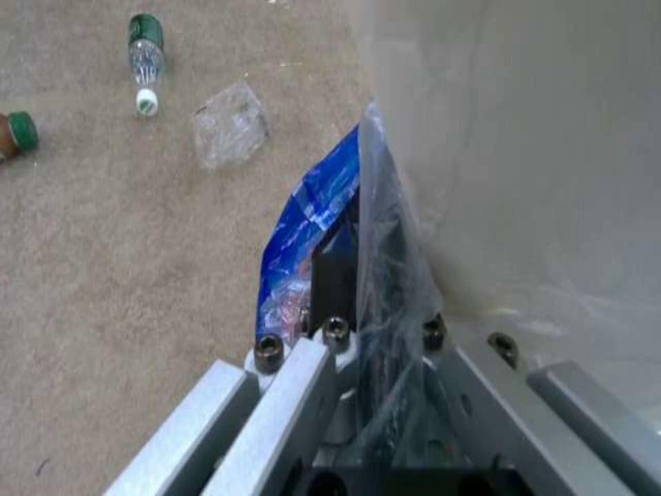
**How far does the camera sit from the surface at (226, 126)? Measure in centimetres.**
Looks like 54.8 cm.

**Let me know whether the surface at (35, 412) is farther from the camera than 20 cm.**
yes

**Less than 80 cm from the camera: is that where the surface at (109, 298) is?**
yes

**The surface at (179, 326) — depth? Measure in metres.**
Depth: 0.451 m.

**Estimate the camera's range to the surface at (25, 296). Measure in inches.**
Roughly 17.2 in.

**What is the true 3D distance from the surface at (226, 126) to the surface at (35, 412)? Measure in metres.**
Close to 0.374 m.

